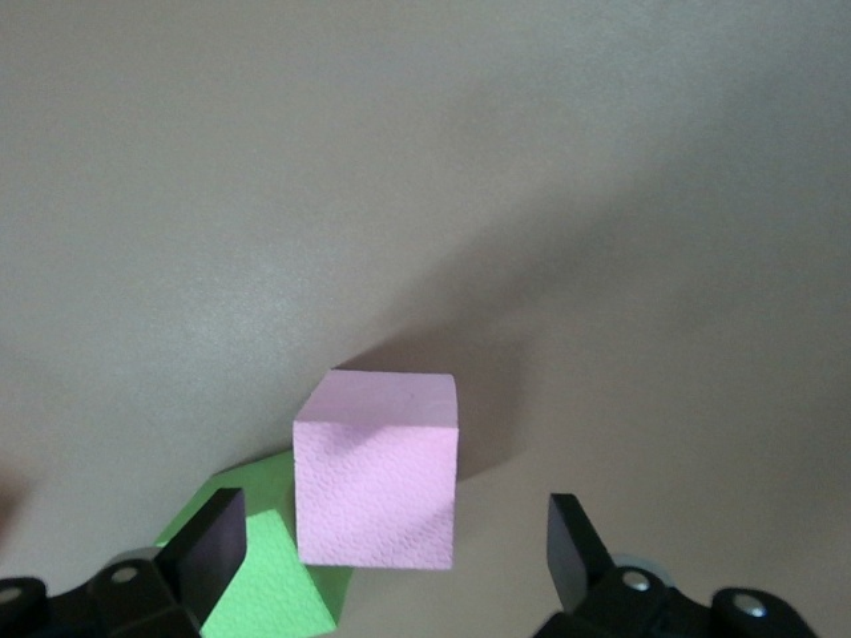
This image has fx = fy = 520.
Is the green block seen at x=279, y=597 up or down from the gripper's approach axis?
Down
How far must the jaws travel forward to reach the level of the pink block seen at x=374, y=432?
2.4 cm
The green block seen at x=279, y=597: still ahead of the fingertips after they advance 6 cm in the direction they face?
No
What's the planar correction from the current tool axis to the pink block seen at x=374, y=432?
Left 1.0 cm, then up 2.1 cm
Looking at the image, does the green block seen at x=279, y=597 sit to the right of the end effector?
No
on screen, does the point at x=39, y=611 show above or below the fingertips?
Below
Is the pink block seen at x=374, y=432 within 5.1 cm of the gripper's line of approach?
Yes
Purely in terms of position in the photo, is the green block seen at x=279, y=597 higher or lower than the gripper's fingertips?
Lower
